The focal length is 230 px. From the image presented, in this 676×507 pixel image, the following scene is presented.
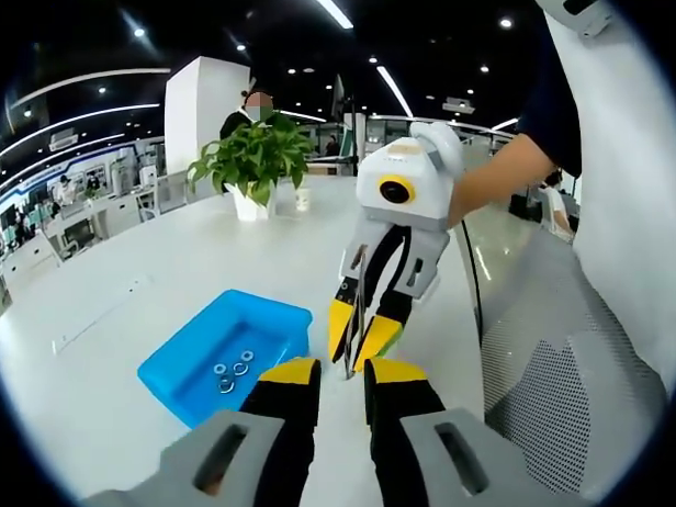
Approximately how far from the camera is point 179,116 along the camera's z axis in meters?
2.302

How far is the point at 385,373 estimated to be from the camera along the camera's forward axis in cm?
8.8

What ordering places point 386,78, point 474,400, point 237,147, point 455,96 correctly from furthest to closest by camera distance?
point 455,96
point 386,78
point 237,147
point 474,400

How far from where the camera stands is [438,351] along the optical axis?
0.243 metres

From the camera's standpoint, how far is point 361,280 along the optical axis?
184mm

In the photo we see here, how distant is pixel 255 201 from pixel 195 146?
107.11 inches

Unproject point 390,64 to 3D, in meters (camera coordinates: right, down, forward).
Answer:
(0.882, -3.248, 2.916)

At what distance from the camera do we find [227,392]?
0.605 ft

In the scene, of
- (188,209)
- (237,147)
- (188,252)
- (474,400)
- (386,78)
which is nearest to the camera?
(474,400)

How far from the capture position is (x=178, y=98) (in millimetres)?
2177

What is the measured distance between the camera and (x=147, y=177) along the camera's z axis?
2.300m

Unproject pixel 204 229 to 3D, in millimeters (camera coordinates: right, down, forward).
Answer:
(-414, -74, 633)

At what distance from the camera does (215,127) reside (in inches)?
101.07

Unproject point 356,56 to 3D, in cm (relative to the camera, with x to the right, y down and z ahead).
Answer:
(28.0, -316.2, 271.3)

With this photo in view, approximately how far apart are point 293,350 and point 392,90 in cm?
548.5

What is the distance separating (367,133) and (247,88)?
319.3 cm

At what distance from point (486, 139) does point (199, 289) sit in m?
6.382

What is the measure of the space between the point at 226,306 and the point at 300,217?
1.642ft

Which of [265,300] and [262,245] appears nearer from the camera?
[265,300]

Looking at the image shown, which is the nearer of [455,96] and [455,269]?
[455,269]

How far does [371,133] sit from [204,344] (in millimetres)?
5908

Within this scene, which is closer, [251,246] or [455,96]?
[251,246]

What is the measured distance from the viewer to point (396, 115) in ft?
15.971
